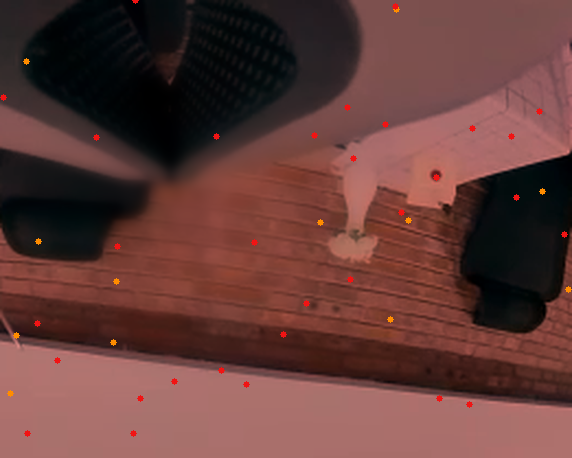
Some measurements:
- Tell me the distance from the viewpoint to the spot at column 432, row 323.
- 1256 mm.
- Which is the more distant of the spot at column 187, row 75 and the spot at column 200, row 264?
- The spot at column 200, row 264.
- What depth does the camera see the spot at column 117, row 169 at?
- 98 mm.
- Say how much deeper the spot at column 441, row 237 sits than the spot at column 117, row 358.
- 505 mm.
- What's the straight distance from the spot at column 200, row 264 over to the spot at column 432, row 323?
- 891 mm.
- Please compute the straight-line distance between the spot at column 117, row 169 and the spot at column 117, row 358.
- 891 mm.
